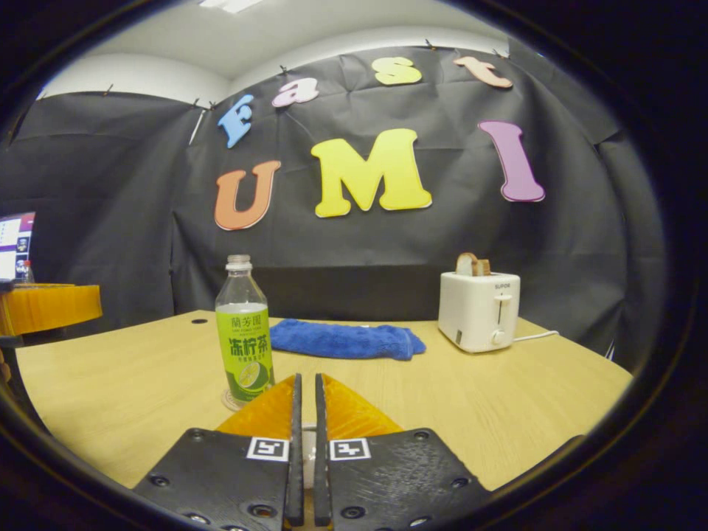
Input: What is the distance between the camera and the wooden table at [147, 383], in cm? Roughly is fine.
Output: Approximately 24 cm.
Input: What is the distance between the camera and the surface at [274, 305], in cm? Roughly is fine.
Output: Approximately 80 cm.
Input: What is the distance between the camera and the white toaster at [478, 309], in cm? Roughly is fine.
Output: Approximately 41 cm.
